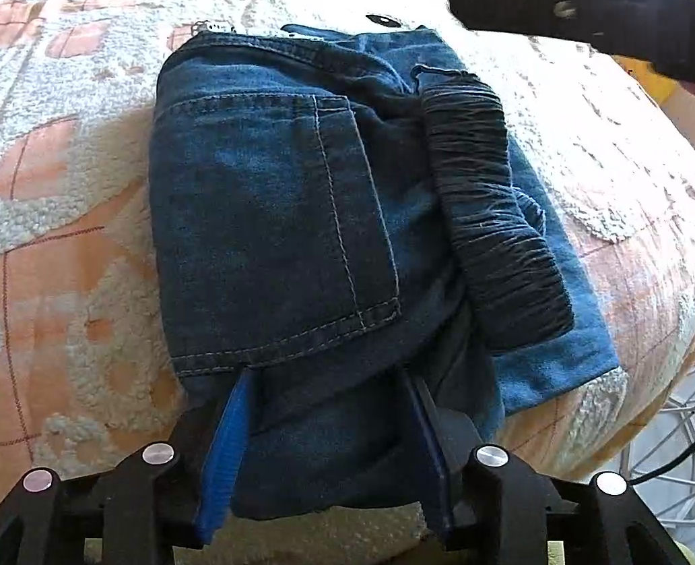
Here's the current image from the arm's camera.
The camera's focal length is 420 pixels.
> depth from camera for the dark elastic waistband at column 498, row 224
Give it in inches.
5.1 inches
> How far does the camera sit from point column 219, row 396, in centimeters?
9.8 centimeters
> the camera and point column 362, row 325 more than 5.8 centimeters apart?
yes
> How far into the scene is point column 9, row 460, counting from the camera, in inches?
4.2 inches
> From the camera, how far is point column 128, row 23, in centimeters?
22.5 centimeters
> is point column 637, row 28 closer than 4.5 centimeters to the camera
no
